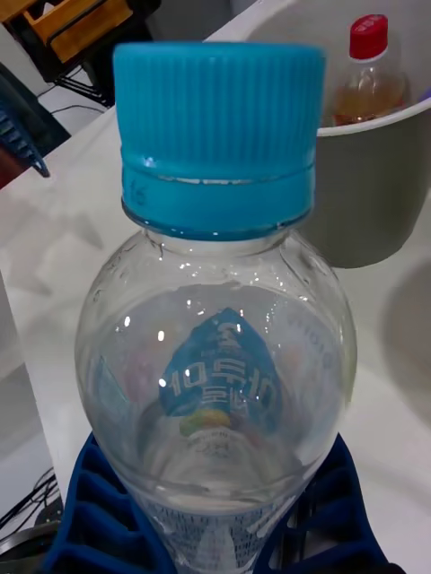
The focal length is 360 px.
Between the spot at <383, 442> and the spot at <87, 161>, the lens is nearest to the spot at <383, 442>.
